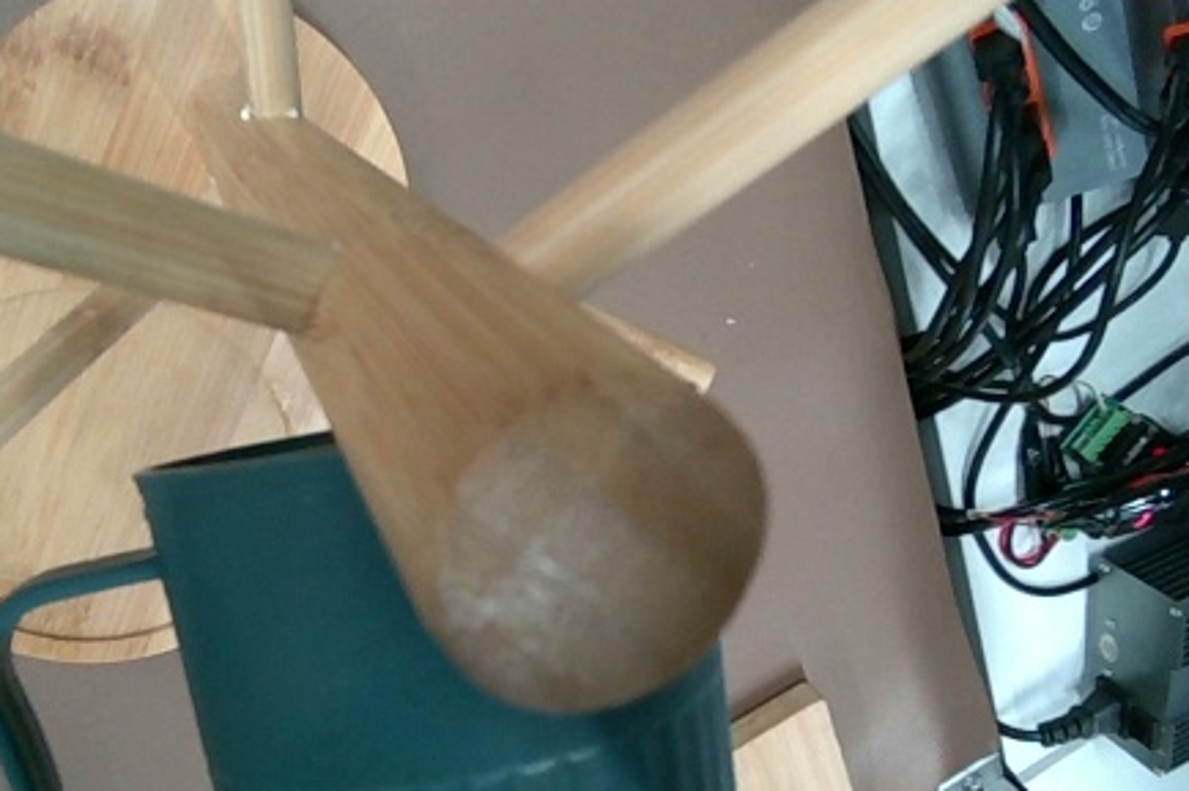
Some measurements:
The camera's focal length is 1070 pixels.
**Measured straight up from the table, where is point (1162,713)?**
Approx. 5.1 centimetres

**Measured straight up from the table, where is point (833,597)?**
Approx. 0.0 centimetres

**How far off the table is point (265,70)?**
Approx. 13.1 centimetres

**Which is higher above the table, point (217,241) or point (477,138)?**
Point (217,241)

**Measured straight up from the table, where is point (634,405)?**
Approx. 29.0 centimetres

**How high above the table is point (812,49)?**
Approx. 26.2 centimetres

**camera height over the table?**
Approx. 34.5 centimetres

